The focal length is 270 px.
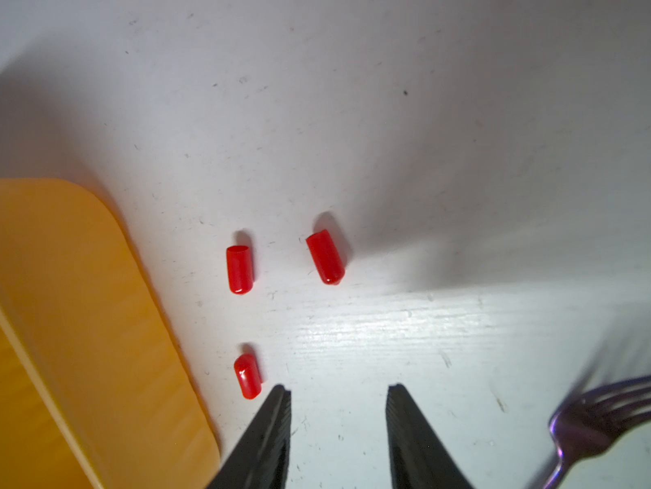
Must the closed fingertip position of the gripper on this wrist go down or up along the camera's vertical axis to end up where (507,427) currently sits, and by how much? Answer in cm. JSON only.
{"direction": "down", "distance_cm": 3.0}

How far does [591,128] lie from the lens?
8.8 cm

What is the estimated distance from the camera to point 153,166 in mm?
151

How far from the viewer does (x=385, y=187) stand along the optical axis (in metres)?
0.11

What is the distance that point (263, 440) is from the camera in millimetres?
70

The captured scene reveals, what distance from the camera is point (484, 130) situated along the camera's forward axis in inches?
3.84

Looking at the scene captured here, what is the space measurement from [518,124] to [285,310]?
128mm

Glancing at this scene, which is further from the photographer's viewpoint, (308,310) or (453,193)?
(308,310)

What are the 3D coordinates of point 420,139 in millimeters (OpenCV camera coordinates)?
(37, -38, 105)

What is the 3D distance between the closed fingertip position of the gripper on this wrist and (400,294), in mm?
52

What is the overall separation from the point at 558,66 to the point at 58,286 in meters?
0.21

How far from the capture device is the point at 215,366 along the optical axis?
0.590 feet

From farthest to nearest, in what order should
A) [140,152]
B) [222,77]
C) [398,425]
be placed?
[140,152] > [222,77] > [398,425]

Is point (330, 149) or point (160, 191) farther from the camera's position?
point (160, 191)

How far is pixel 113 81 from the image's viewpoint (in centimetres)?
14.4

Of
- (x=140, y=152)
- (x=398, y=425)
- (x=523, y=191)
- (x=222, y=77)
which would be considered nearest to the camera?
(x=398, y=425)

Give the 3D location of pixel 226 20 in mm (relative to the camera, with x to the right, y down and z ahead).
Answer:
(-42, -89, 117)

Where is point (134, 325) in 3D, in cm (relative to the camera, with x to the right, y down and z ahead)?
(-10.8, 4.3, 15.9)

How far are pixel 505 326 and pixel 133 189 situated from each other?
0.660 ft

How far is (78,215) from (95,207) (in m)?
0.01

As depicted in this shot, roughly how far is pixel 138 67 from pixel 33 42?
0.240 ft

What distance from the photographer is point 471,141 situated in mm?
100

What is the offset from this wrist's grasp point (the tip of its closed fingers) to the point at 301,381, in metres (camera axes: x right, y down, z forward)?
(-0.017, 0.024, 0.064)

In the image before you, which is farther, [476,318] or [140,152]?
[140,152]

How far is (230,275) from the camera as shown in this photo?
14.3 centimetres

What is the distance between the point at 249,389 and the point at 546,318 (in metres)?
0.15

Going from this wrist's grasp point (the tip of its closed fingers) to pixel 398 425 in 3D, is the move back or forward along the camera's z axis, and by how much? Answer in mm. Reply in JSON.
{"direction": "back", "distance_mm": 18}
